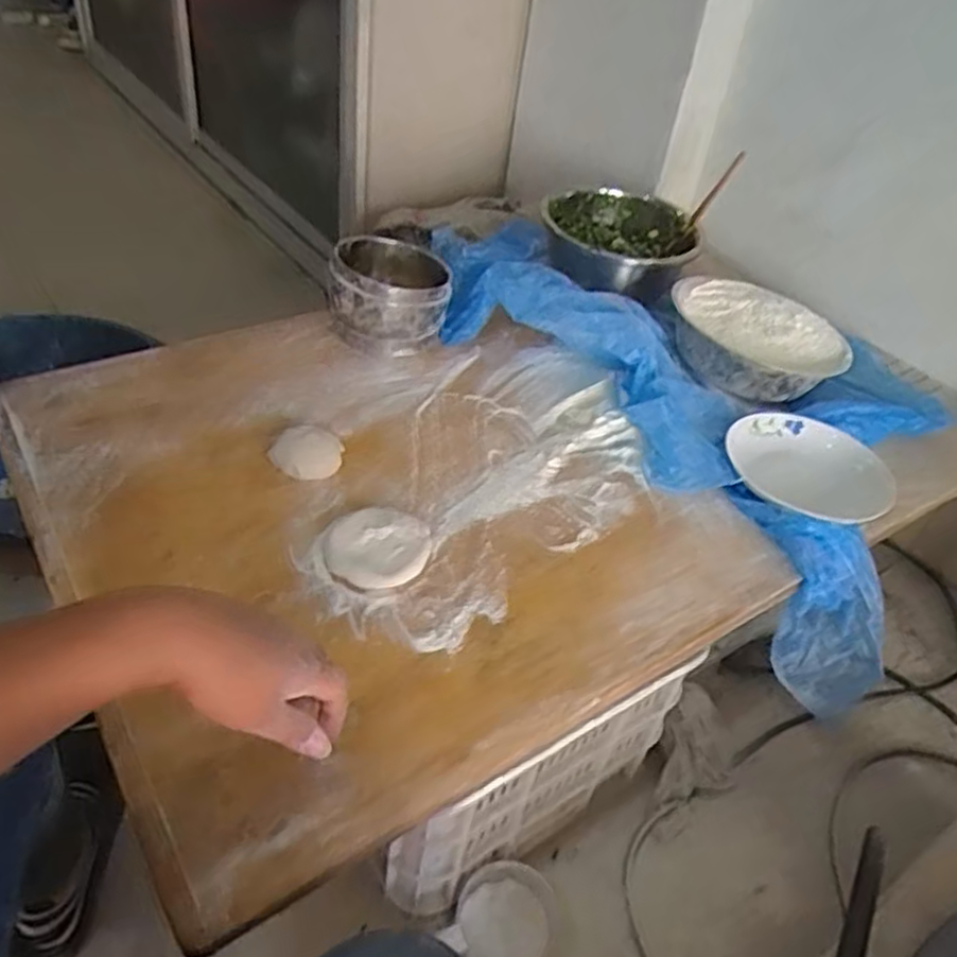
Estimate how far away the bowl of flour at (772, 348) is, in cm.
105.9
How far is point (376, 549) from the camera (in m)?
0.75
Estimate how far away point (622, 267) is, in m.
1.16
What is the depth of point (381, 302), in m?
0.98
